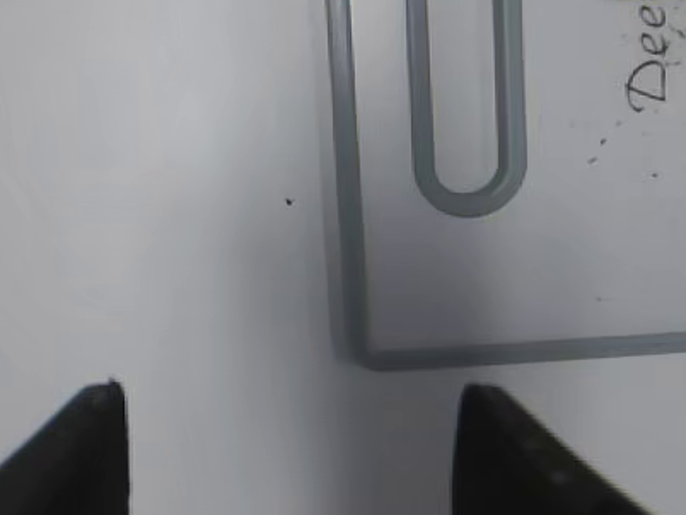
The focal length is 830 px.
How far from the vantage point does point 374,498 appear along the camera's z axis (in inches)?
13.18

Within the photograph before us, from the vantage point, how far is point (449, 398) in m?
0.327

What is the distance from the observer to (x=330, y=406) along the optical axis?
12.87 inches

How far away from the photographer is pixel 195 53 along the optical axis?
0.979 feet

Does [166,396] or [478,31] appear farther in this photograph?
[166,396]

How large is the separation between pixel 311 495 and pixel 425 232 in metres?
0.114

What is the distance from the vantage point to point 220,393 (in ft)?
1.065

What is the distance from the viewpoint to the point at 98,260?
313mm

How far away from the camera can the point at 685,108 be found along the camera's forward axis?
30.3 centimetres

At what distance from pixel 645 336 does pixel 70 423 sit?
0.262 meters

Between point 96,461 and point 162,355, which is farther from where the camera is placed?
point 162,355

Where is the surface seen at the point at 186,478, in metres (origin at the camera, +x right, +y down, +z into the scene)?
(-0.062, 0.087, 0.331)

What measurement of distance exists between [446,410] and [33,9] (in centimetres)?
21.4

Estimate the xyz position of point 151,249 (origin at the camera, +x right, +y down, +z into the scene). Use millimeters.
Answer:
(-73, -3, 313)

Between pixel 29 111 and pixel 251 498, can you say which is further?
pixel 251 498

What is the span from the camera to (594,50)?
0.980ft

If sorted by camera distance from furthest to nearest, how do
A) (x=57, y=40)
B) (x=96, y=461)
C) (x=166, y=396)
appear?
(x=166, y=396) → (x=57, y=40) → (x=96, y=461)

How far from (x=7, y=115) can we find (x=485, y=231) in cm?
18.1

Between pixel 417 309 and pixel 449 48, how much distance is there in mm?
96

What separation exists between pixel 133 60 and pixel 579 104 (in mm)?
160

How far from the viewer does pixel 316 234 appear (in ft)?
1.027

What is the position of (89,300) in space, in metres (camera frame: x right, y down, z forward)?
(-0.097, 0.017, 0.316)

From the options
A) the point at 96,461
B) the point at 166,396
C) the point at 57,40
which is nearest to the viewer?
the point at 96,461
